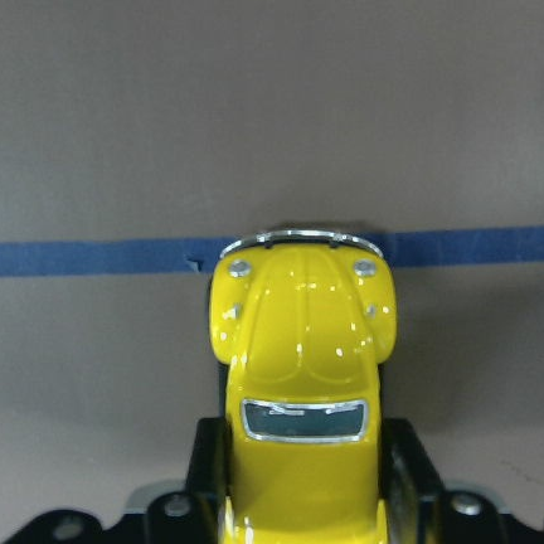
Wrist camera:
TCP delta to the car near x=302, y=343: Left: 0.2 cm, up: 3.6 cm and back: 1.6 cm
